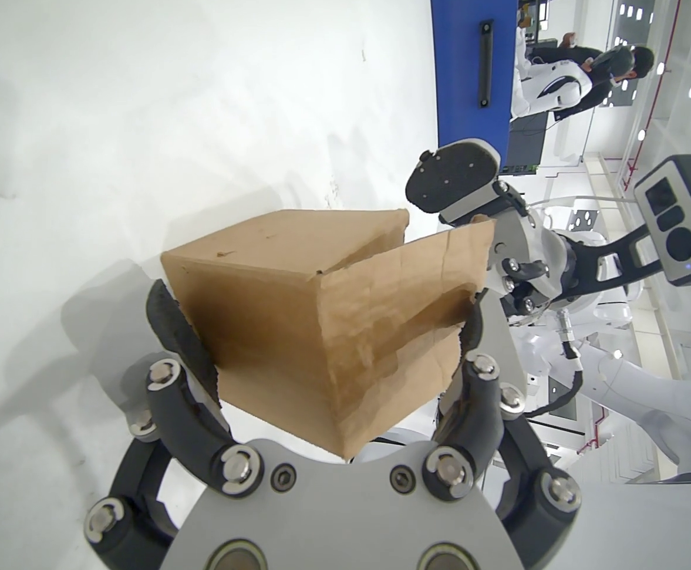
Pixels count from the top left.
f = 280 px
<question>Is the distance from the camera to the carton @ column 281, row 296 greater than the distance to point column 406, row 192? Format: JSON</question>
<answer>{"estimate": false}</answer>
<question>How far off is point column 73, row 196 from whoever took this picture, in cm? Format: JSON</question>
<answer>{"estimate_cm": 8.4}</answer>
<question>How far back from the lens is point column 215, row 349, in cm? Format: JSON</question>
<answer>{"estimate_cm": 11.4}</answer>
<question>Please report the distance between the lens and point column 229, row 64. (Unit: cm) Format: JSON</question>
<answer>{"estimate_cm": 12.8}</answer>
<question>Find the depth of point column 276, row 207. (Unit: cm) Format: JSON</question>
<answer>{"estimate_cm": 17.1}</answer>
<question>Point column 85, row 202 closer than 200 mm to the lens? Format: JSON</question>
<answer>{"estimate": true}</answer>
